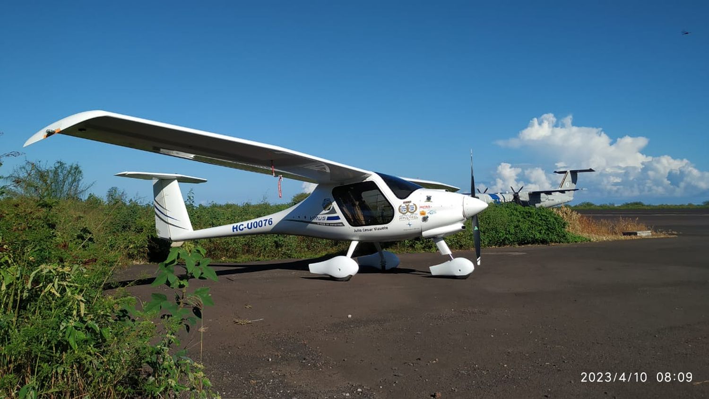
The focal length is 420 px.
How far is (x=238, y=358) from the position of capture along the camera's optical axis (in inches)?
171

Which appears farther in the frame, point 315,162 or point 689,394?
point 315,162

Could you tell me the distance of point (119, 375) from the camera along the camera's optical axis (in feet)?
9.15

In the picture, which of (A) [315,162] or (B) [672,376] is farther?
(A) [315,162]

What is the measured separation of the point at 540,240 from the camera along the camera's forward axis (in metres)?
16.8

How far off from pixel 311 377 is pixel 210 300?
5.05ft

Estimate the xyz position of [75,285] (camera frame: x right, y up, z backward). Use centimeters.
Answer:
(-189, -58, -285)

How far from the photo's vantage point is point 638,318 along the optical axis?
5770mm

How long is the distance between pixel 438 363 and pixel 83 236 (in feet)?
11.5

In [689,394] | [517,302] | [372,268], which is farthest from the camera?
[372,268]

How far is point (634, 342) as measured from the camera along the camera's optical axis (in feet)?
15.4

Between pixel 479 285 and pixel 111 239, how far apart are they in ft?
22.2

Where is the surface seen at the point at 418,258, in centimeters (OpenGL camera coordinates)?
(204, -189, -1351)

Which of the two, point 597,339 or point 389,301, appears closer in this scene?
point 597,339

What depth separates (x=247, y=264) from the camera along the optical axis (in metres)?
13.4

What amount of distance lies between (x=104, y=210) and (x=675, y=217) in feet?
148

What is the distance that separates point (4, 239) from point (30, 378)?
3.30 ft

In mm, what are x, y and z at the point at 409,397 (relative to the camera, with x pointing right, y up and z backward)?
(444, -1608, -3422)

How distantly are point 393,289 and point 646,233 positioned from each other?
15726 mm

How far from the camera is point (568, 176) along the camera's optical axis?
5209 cm

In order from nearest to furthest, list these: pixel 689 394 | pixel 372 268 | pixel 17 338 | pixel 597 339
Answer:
pixel 17 338
pixel 689 394
pixel 597 339
pixel 372 268

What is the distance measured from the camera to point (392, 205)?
9.59 meters

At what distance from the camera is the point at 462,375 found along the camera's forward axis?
387 centimetres
